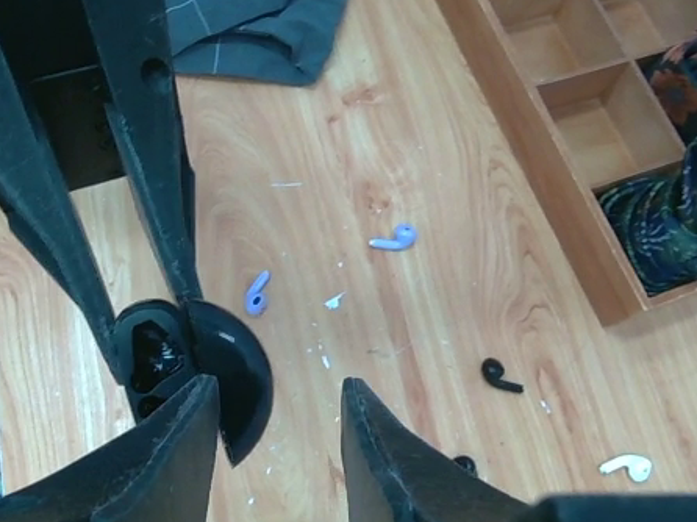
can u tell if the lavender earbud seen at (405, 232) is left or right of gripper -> right
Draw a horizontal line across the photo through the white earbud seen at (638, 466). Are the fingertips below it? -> no
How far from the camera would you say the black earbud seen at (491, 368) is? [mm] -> 408 mm
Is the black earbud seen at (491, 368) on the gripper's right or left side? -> right
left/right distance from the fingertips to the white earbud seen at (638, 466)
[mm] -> right by 227 mm
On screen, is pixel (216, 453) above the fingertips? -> no
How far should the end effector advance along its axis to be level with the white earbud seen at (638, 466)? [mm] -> 100 mm
